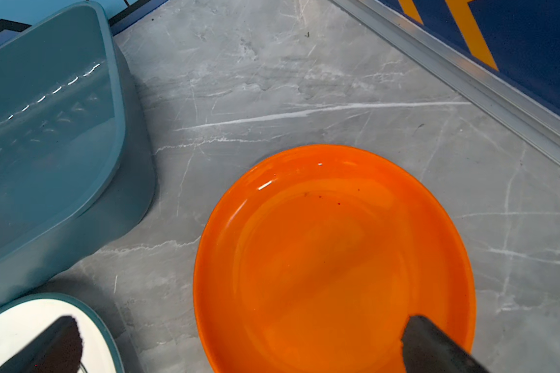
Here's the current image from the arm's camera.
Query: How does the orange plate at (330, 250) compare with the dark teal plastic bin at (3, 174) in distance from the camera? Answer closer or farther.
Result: Closer
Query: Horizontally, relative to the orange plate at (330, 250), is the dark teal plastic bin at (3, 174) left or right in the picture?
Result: Left
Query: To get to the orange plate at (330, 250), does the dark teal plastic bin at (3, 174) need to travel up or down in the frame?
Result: Down
